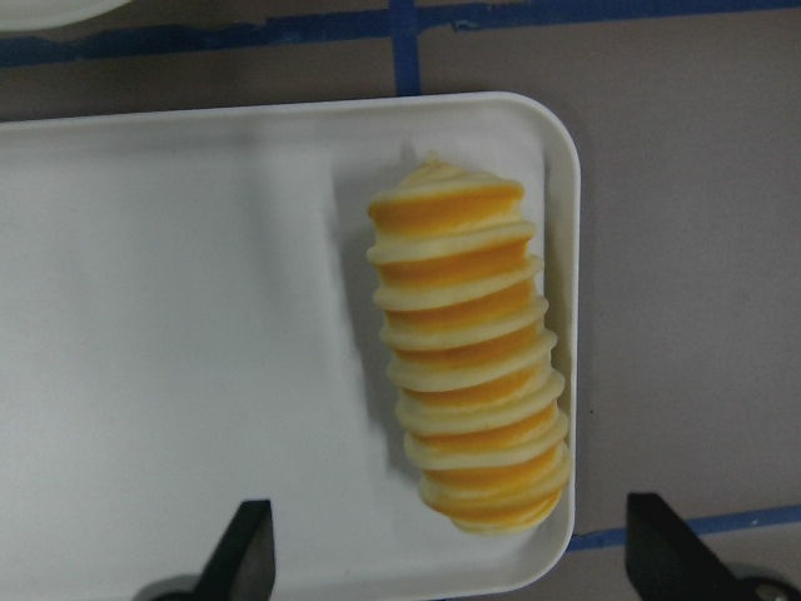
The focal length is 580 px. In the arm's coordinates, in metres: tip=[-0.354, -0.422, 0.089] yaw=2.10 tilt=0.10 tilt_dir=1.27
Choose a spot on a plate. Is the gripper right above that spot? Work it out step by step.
Plate: pixel (193, 356)
Where the gripper would land: (423, 425)
Error right in the picture ≈ -0.094 m
Error up in the picture ≈ 0.020 m
Picture right, in the arm's axes = (cos(yaw), sin(yaw)) = (cos(2.10), sin(2.10)) = (-0.505, 0.863)
Picture up, in the arm's axes = (-sin(yaw), cos(yaw)) = (-0.863, -0.505)
Move = error right × picture right + error up × picture up = -0.094 × (-0.505, 0.863) + 0.020 × (-0.863, -0.505) = (0.030, -0.091) m
Goal = tip + move = (-0.354, -0.422) + (0.030, -0.091) = (-0.324, -0.513) m
Length of the move = √(0.030² + (-0.091)²) = 0.096 m
Lined up (within 0.02 m)? 0.096 ≥ 0.02, so no
